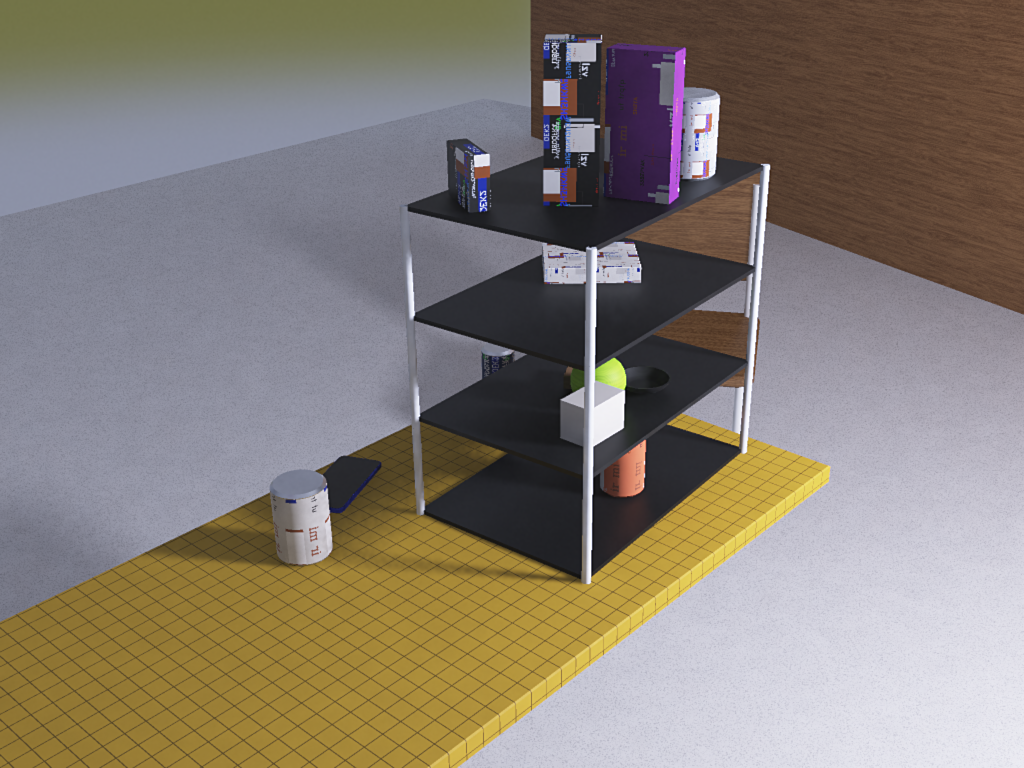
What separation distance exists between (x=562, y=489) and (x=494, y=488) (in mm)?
99

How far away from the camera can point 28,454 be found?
349.8 centimetres

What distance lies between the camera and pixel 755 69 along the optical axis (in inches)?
205.69

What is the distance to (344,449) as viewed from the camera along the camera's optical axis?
3.500 m

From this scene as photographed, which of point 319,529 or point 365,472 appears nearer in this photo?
point 319,529

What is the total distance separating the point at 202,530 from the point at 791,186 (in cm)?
406.1

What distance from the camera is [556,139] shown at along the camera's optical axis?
1451 millimetres

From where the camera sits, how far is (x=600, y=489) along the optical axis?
68.27 inches

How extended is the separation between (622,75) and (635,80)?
18mm

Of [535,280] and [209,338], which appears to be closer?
[535,280]

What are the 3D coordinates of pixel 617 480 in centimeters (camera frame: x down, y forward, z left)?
(13.7, 169.4, -15.0)

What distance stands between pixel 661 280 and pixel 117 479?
2.187m

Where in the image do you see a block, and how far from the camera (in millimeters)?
(604, 414), 1541 millimeters

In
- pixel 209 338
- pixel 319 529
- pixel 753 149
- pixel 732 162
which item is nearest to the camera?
pixel 319 529

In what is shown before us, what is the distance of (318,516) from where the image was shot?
155.4 cm

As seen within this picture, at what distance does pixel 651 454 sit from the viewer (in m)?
1.827

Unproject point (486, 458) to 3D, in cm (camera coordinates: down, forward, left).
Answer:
(11.5, 183.6, 3.9)

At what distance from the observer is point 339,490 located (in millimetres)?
1738
